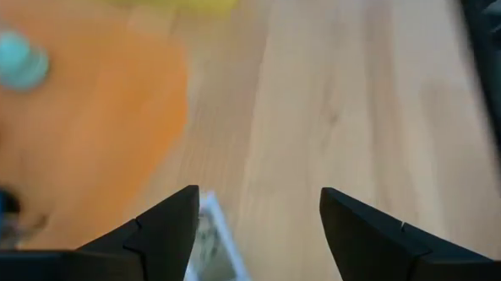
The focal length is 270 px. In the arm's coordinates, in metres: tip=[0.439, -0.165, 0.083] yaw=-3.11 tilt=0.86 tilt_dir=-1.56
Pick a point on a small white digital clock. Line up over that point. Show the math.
Small white digital clock: at (213, 255)
Where the gripper would land: (245, 241)
Error right in the image ≈ -0.021 m
Error up in the image ≈ -0.010 m
Image right, in the arm's axes = (cos(yaw), sin(yaw)) = (cos(-3.11), sin(-3.11)) = (-1.000, -0.032)
Image up, in the arm's axes = (-sin(yaw), cos(yaw)) = (0.032, -1.000)
Move = error right × image right + error up × image up = -0.021 × (-1.000, -0.032) + (-0.010) × (0.032, -1.000) = (0.021, 0.011) m
Target = tip + move = (0.439, -0.165) + (0.021, 0.011) = (0.460, -0.154) m
Distance to move = √(0.021² + 0.011²) = 0.024 m
Lined up before the move (within 0.02 m)? 0.024 ≥ 0.02, so no
